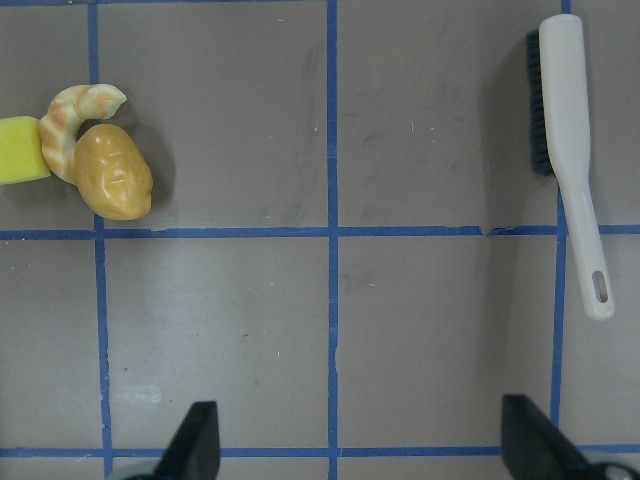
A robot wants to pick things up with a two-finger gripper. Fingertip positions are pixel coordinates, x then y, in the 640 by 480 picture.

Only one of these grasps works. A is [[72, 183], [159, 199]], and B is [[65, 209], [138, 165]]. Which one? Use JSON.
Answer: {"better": "A", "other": "finger_hits_object"}

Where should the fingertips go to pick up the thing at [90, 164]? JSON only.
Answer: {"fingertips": [[78, 198], [154, 155]]}

